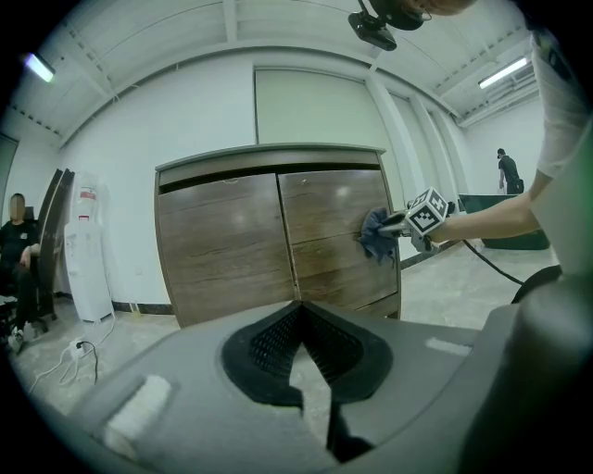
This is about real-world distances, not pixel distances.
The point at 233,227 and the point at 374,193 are 44.6cm apart.
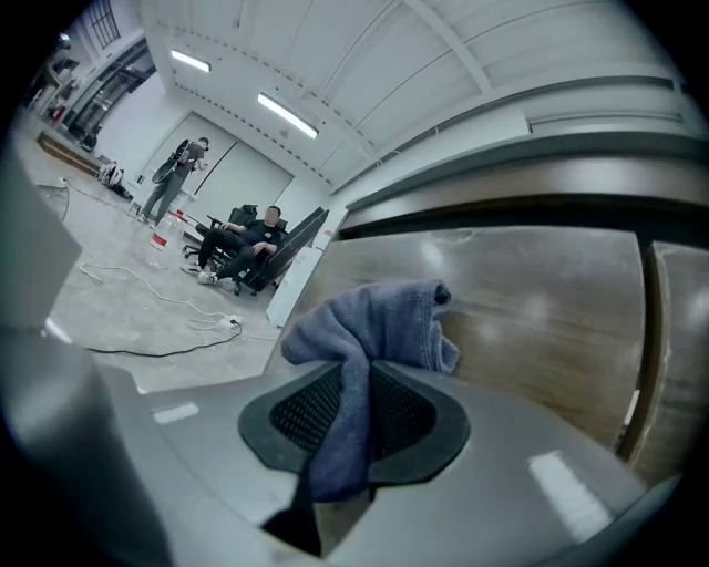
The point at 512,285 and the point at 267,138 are 451.4cm apart.
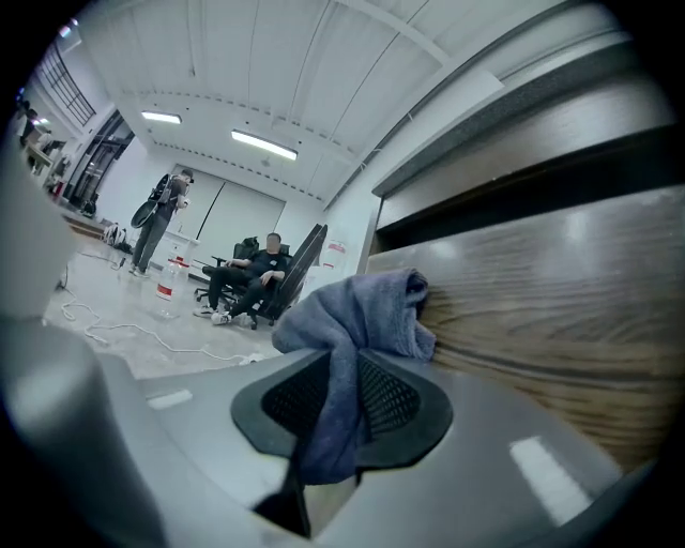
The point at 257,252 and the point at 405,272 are 215.1cm apart.
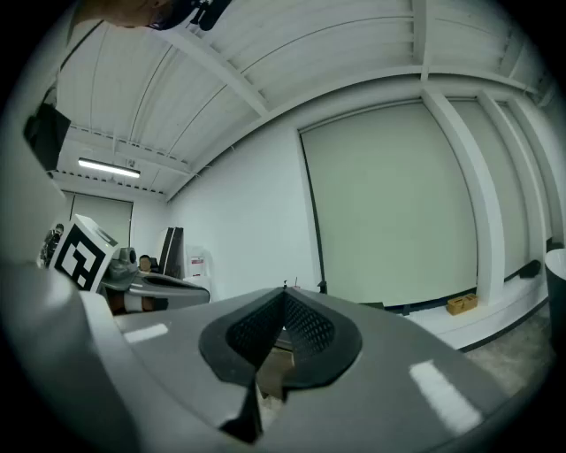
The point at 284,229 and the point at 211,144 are 178.0cm apart.
